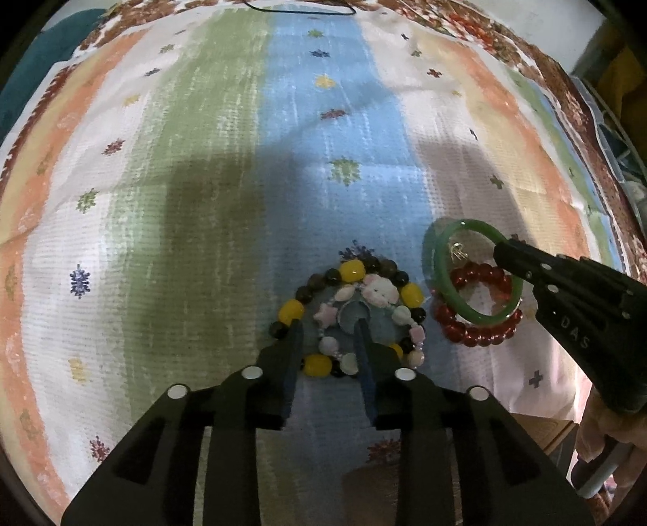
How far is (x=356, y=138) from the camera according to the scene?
160 millimetres

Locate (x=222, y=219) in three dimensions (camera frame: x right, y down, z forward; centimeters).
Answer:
(-6.1, -2.8, 13.2)

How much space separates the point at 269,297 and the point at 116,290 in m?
0.10

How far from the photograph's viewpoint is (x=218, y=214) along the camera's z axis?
13.3 centimetres

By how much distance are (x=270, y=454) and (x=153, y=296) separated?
10.6 cm

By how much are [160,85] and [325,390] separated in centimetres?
29.0

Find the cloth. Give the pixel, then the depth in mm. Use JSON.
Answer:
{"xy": [202, 162], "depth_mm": 139}

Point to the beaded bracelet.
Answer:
(352, 320)

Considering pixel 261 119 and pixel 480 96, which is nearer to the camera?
pixel 261 119

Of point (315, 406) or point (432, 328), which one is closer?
point (315, 406)

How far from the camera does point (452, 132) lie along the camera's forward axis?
0.590 ft

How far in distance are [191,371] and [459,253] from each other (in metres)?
0.18

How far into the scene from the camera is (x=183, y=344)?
0.11 metres

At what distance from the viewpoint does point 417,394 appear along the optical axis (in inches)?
2.52

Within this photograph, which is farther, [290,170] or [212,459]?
[290,170]

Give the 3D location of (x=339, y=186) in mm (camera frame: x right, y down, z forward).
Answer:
(7, -50, 149)

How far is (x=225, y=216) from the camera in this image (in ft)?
0.44

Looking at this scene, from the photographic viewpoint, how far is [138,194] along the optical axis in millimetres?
123

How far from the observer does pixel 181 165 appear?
0.444 ft
